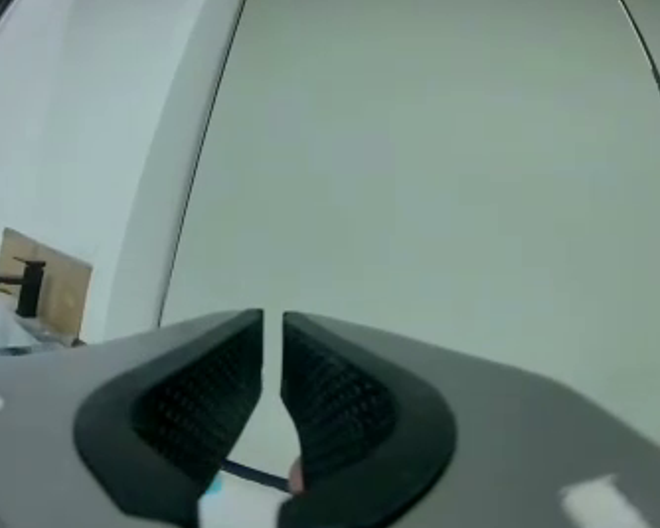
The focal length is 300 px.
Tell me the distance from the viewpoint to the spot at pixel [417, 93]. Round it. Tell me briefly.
I'd estimate 82 centimetres.
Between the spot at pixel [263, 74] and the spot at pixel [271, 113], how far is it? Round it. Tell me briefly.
Roughly 18 centimetres in a straight line.
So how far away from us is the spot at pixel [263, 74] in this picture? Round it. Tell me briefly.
89 centimetres from the camera.
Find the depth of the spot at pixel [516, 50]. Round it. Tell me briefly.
Looks like 78 centimetres.
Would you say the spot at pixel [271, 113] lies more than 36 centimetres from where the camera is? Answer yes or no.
yes
